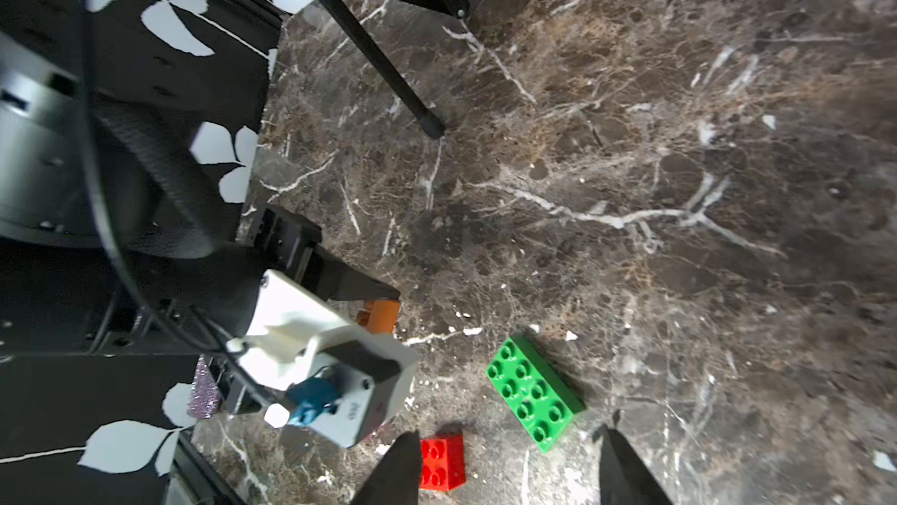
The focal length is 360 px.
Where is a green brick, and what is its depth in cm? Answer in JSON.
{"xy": [533, 391], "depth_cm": 22.9}
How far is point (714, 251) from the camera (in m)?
0.205
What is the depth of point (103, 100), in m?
0.112
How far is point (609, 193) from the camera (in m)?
0.246
